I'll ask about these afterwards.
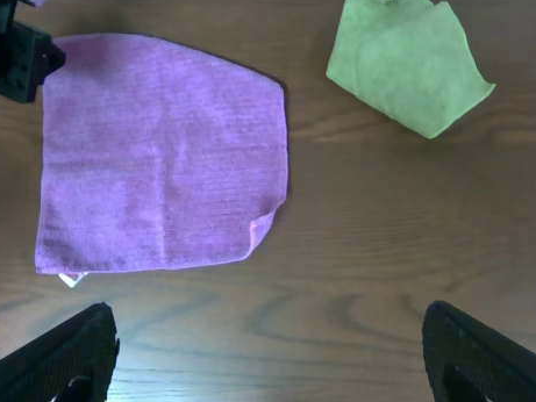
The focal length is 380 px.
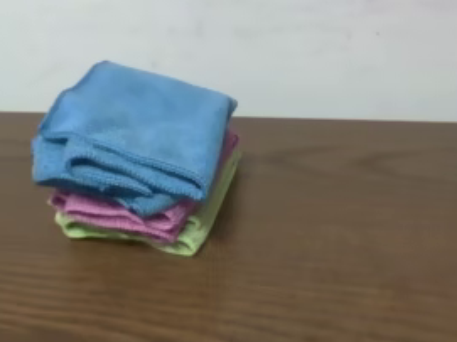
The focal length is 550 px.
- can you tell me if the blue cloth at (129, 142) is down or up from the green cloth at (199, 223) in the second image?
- Up.
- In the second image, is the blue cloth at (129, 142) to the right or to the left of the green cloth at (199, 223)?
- Left.
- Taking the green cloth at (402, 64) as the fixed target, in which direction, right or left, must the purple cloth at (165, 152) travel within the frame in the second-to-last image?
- Right.
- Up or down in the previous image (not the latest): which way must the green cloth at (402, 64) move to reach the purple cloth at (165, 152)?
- Down.
